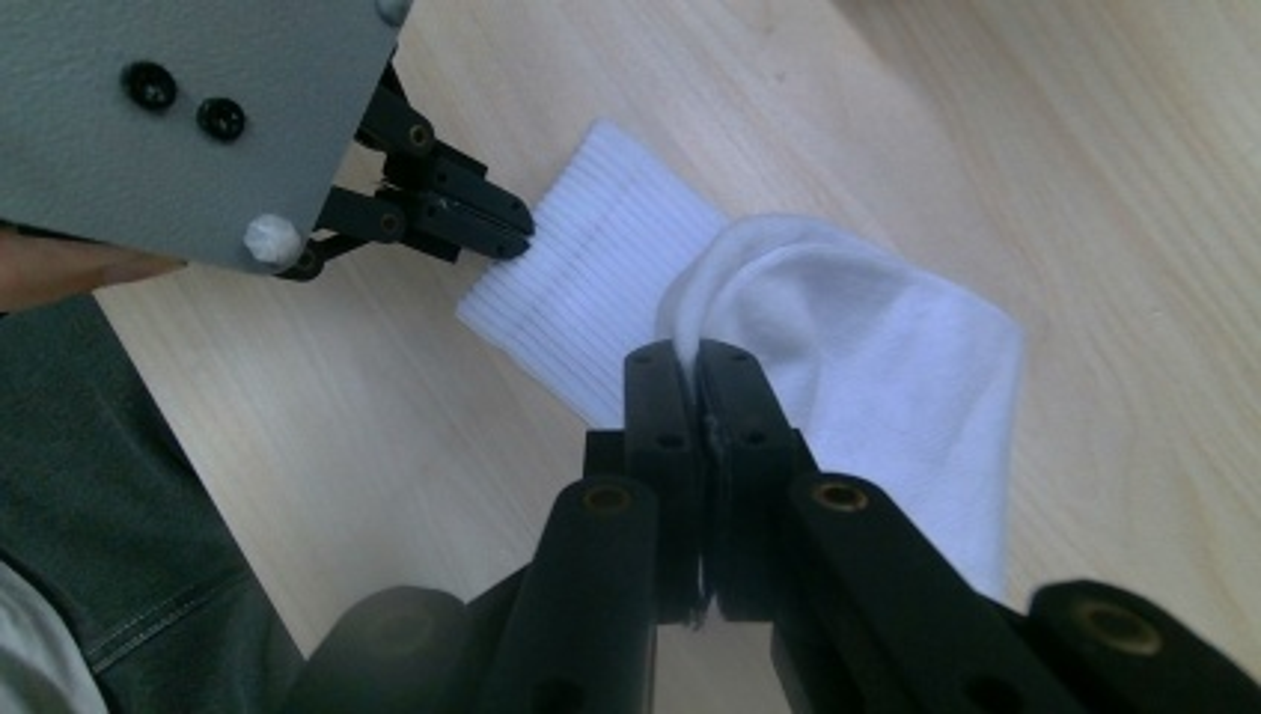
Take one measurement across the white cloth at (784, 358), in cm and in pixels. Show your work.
True size ≈ 15.1 cm
Edge pixels: (537, 245), (1007, 460)
Size in pixels = √((1007 - 537)² + (460 - 245)²) = 517 px
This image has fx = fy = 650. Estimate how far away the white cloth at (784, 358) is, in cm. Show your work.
Depth = focal length · true size / size in pixels = 650 · 15.1 / 517 = 19.0 cm
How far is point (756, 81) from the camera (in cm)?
19.9
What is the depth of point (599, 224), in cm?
19.6
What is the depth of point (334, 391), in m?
0.214
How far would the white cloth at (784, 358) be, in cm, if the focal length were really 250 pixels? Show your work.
Depth = focal length · true size / size in pixels = 250 · 15.1 / 517 = 7.3 cm
